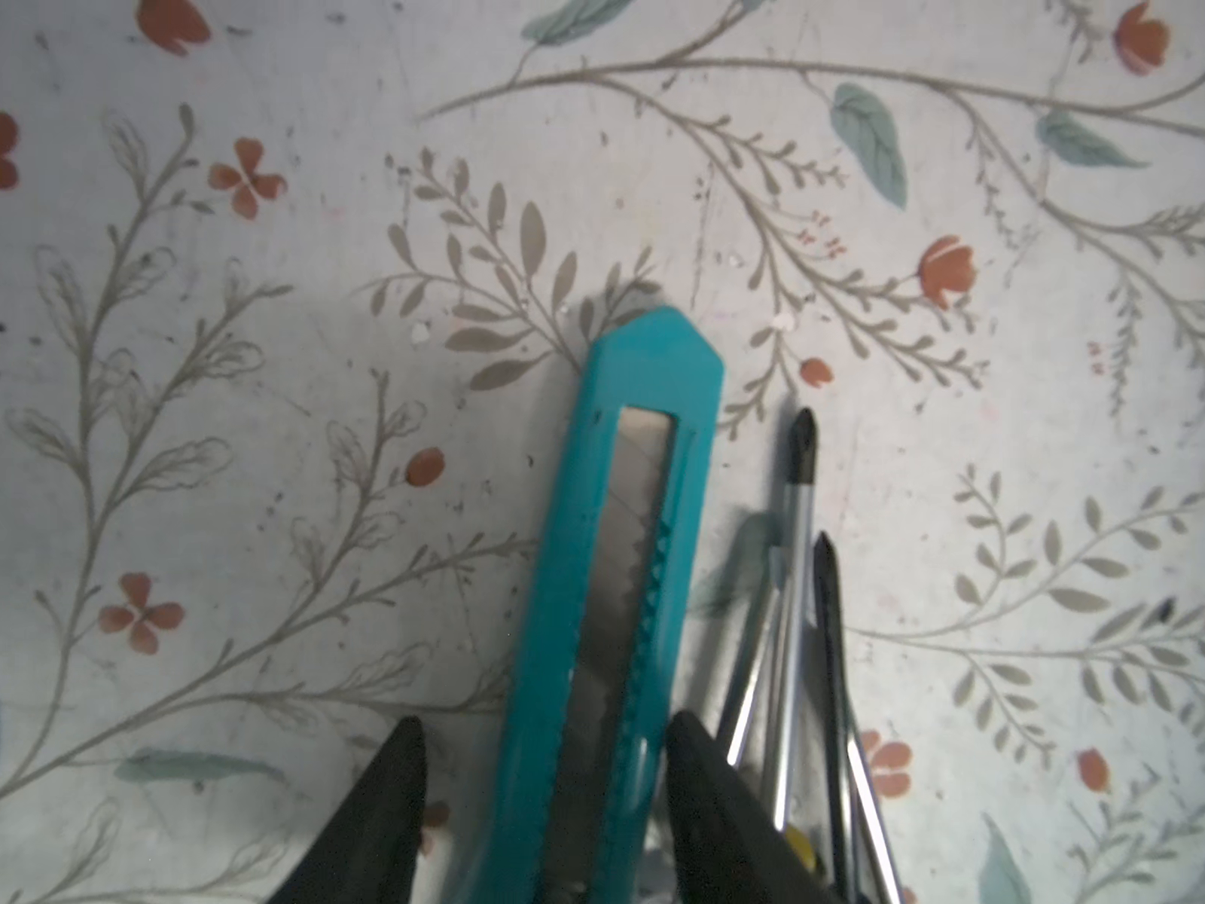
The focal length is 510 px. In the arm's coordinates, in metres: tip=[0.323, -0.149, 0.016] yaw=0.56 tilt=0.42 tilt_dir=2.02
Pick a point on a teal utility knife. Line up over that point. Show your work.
Teal utility knife: pixel (617, 548)
Spot straight below the gripper: (540, 746)
Offset right in the image ~ 0.015 m
Offset up in the image ~ 0.035 m
Image right, in the arm's axes = (cos(yaw), sin(yaw)) = (cos(0.56), sin(0.56)) = (0.847, 0.531)
Image up, in the arm's axes = (-sin(yaw), cos(yaw)) = (-0.531, 0.847)
Move = offset right * image right + offset up * image up = 0.015 * (0.847, 0.531) + 0.035 * (-0.531, 0.847) = (-0.006, 0.038) m
New position = tip + move = (0.323, -0.149) + (-0.006, 0.038) = (0.317, -0.111) m
Length of the move = sqrt((-0.006)**2 + 0.038**2) = 0.038 m
Lined up to begin with (within 0.02 m)? 0.038 >= 0.02, so no
